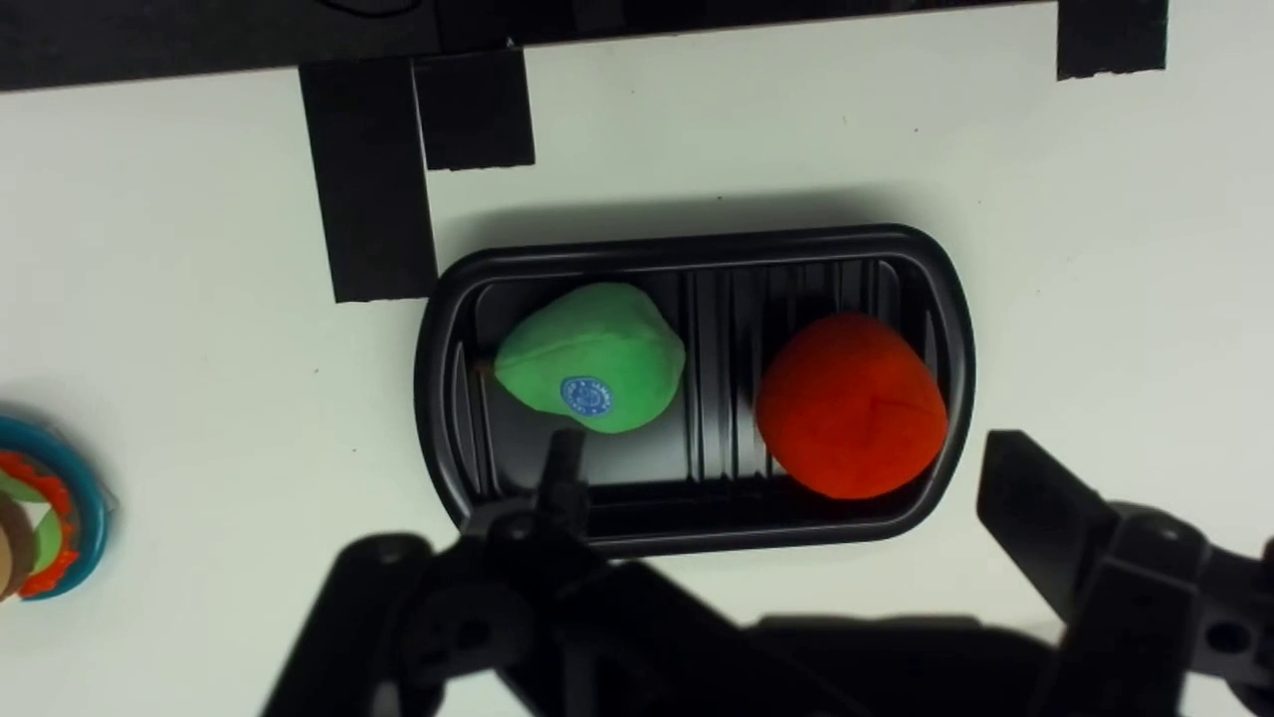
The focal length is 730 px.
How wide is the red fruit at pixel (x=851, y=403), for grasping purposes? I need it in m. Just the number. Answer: 0.076
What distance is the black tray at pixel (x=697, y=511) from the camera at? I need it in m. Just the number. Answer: 0.368
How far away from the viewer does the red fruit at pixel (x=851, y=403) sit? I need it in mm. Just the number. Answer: 301
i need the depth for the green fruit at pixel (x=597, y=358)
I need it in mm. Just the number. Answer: 292
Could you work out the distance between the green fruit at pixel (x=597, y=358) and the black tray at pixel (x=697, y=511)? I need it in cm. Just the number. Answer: 11.6
